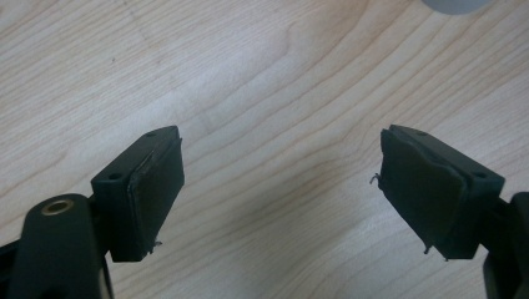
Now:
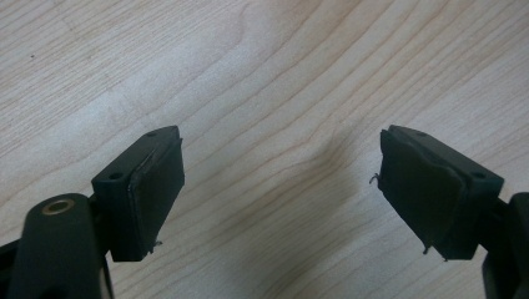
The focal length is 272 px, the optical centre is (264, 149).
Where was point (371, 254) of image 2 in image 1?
[395, 244]
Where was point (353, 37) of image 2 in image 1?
[384, 54]
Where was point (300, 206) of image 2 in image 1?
[332, 197]
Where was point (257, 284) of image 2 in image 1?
[292, 264]
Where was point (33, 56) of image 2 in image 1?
[114, 59]
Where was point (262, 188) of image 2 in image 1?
[300, 179]
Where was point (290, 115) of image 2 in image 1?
[326, 117]
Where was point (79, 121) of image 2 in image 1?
[147, 114]
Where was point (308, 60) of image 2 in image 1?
[344, 71]
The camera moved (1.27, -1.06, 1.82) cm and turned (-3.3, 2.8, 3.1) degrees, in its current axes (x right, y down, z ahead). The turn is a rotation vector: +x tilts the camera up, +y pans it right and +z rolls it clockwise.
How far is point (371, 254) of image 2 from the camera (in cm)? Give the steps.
Match in image 1: (395, 244)
Lens distortion: small
Without the rotation = (395, 244) rotated by (3.3, -2.8, -3.1) degrees = (381, 218)
Disparity in y = 218 - 254 = -36 px
Pixels from centre = 218 - 149 = 69 px
Depth = (focal length * move down - pixels from centre * move ahead) / disparity = (272 * (-1.06) - 69 * 1.82) / (-36) = (-288.32 - 125.58) / (-36) = -413.9 / (-36) = 11.5 cm
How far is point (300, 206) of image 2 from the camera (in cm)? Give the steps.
Match in image 1: (332, 197)
Lens distortion: small
Without the rotation = (332, 197) rotated by (3.3, -2.8, -3.1) degrees = (320, 177)
Disparity in y = 177 - 206 = -29 px
Pixels from centre = 177 - 149 = 28 px
Depth = (focal length * move down - pixels from centre * move ahead) / disparity = (272 * (-1.06) - 28 * 1.82) / (-29) = (-288.32 - 50.96) / (-29) = -339.28 / (-29) = 11.7 cm
